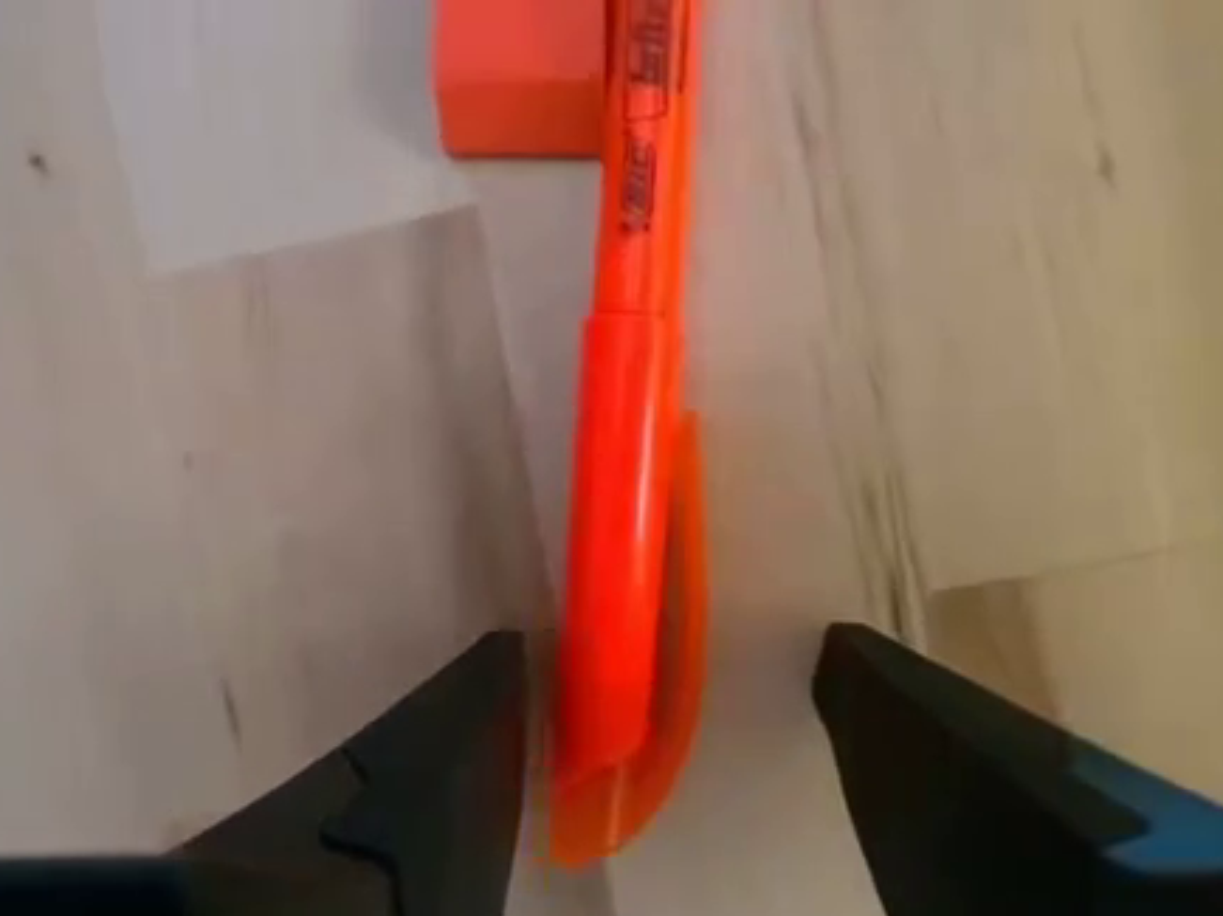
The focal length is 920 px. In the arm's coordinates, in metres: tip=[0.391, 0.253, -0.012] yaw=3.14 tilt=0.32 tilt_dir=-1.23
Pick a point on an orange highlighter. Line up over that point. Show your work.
Orange highlighter: at (632, 424)
Going straight down, the gripper lands at: (694, 664)
Error right in the image ≈ -0.006 m
Error up in the image ≈ 0.028 m
Image right, in the arm's axes = (cos(yaw), sin(yaw)) = (cos(3.14), sin(3.14)) = (-1.000, 0.002)
Image up, in the arm's axes = (-sin(yaw), cos(yaw)) = (-0.002, -1.000)
Move = error right × image right + error up × image up = -0.006 × (-1.000, 0.002) + 0.028 × (-0.002, -1.000) = (0.006, -0.028) m
Target = tip + move = (0.391, 0.253) + (0.006, -0.028) = (0.397, 0.225) m
Distance to move = √(0.006² + (-0.028)²) = 0.029 m
Already lined up (within 0.02 m)? 0.029 ≥ 0.02, so no
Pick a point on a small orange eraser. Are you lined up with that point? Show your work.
Small orange eraser: at (522, 80)
Going straight down, the gripper lands at: (694, 664)
Error right in the image ≈ -0.017 m
Error up in the image ≈ 0.062 m
Image right, in the arm's axes = (cos(yaw), sin(yaw)) = (cos(3.14), sin(3.14)) = (-1.000, 0.002)
Image up, in the arm's axes = (-sin(yaw), cos(yaw)) = (-0.002, -1.000)
Move = error right × image right + error up × image up = -0.017 × (-1.000, 0.002) + 0.062 × (-0.002, -1.000) = (0.017, -0.062) m
Target = tip + move = (0.391, 0.253) + (0.017, -0.062) = (0.408, 0.191) m
Distance to move = √(0.017² + (-0.062)²) = 0.064 m
Lined up (within 0.02 m)? 0.064 ≥ 0.02, so no
